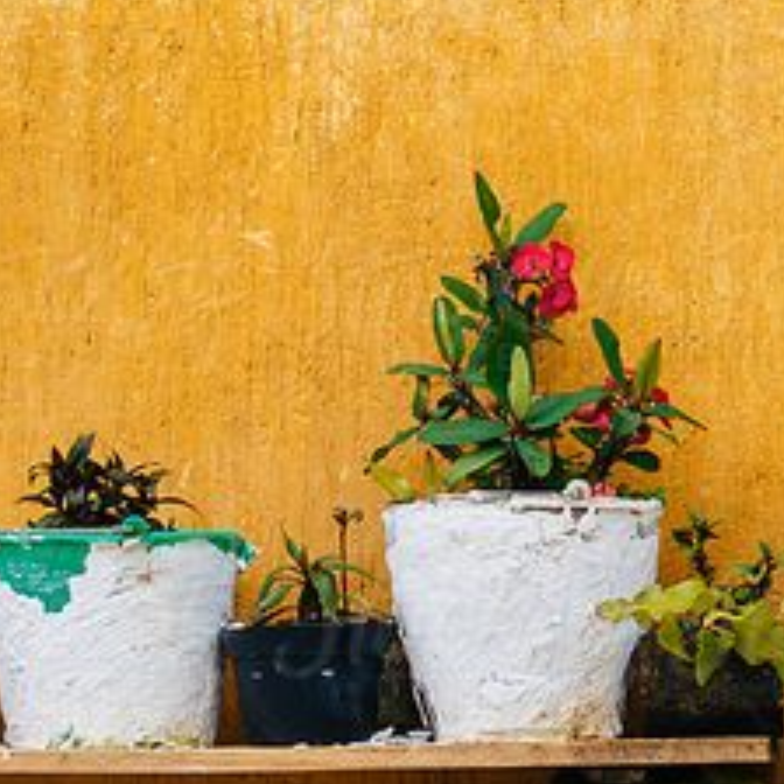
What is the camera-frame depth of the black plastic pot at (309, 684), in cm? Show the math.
Opposite edges: (223, 650), (395, 650)
True size across the view ≈ 24.4 cm
Size in the image = 395 - 223 = 172 px
Focal length ≈ 3290 px
Distance from the camera = focal length × true size / size in the image = 3290 × 24.4 / 172 = 466.7 cm
